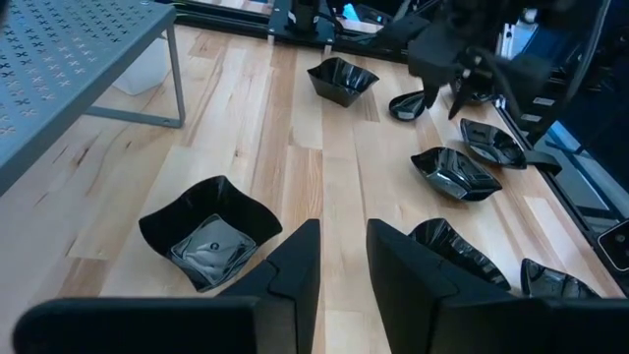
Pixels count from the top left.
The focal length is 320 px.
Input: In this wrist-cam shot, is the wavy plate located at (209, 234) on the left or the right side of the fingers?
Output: left
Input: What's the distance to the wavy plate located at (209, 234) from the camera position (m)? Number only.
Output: 0.284
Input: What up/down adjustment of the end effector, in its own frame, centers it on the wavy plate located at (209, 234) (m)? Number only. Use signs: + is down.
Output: 0.087
